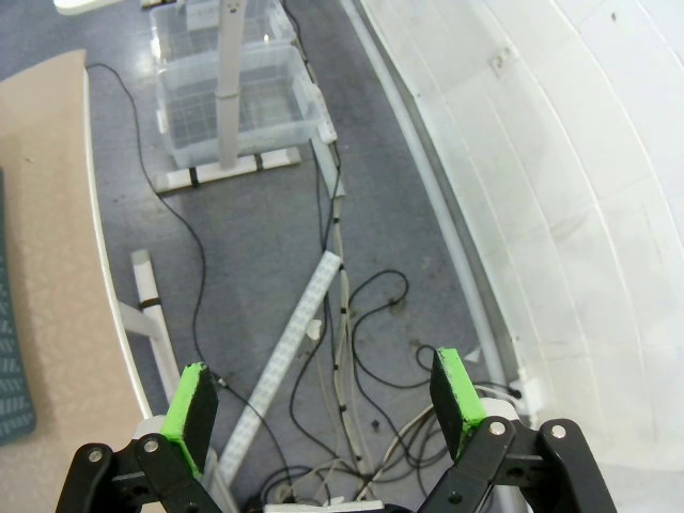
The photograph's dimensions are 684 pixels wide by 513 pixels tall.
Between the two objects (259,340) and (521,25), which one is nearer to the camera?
(521,25)

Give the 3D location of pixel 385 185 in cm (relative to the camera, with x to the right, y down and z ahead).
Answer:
(15.7, -29.9, 138.9)

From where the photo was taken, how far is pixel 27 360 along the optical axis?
0.261 meters

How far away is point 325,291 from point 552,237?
0.707 m

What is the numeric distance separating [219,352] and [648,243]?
47.28 inches

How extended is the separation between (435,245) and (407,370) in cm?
45.7

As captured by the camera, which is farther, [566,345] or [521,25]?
[566,345]

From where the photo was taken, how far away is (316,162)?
1.346 m

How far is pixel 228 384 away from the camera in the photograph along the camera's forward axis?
1110 millimetres

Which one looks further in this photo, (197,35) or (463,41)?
(197,35)

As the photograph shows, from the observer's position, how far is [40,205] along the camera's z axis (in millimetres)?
293

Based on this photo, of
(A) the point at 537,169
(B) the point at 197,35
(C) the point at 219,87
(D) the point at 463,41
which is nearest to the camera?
(C) the point at 219,87

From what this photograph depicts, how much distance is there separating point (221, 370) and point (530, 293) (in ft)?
3.244

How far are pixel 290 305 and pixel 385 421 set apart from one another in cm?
48.6

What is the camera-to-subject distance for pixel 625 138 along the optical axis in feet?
2.238

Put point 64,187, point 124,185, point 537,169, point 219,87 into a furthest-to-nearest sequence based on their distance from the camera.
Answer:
1. point 124,185
2. point 537,169
3. point 219,87
4. point 64,187

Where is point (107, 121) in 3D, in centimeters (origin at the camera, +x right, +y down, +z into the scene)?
(-87.8, -54.8, 120.0)

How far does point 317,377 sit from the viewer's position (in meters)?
1.177

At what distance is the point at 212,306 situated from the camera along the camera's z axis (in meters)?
1.154

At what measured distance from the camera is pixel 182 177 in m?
1.202

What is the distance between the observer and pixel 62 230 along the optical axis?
0.295 meters

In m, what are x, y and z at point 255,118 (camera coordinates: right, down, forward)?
(-0.316, -0.551, 1.339)

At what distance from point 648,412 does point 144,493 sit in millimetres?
1133
